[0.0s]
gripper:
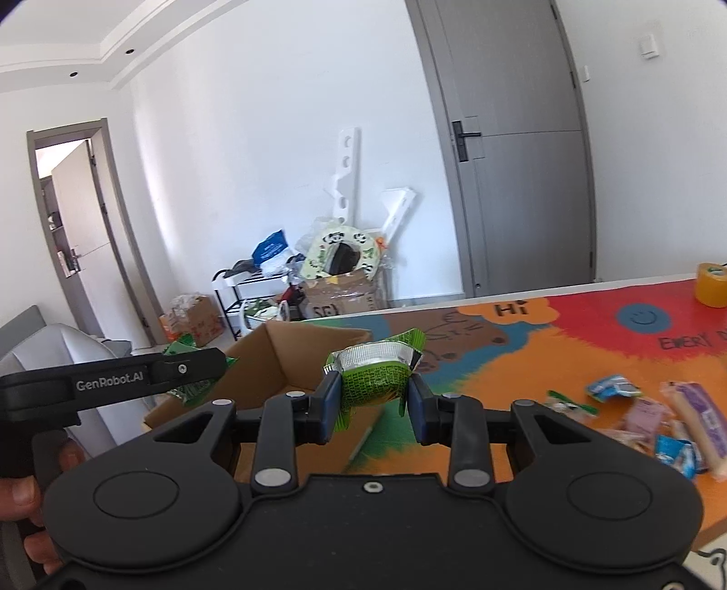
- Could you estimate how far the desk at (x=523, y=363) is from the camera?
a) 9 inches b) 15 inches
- b
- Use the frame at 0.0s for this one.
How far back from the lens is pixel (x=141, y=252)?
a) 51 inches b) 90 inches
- b
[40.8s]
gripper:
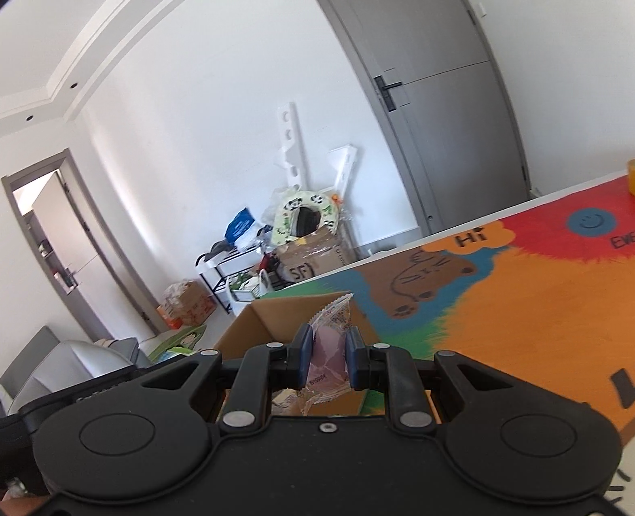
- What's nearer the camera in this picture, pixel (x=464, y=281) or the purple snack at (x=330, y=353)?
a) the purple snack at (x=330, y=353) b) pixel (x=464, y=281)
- a
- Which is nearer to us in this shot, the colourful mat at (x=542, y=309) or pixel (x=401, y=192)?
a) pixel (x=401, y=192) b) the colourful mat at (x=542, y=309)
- b
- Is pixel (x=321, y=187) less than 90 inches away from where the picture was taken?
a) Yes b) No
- a
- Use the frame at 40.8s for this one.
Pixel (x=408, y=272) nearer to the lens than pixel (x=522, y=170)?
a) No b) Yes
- b
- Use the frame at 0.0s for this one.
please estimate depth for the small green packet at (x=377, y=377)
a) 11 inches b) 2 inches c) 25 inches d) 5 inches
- d
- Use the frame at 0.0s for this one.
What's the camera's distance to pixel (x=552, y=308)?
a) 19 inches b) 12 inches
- a
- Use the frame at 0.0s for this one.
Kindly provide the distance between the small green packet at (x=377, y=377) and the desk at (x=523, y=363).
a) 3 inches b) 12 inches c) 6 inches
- b
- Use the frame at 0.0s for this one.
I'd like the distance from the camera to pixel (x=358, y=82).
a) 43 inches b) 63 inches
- b
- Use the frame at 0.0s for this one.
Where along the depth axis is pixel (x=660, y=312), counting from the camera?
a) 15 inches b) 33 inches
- a
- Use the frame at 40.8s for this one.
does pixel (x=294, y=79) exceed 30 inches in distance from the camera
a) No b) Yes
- b
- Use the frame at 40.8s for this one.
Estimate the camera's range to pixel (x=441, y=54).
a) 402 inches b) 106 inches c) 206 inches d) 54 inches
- d
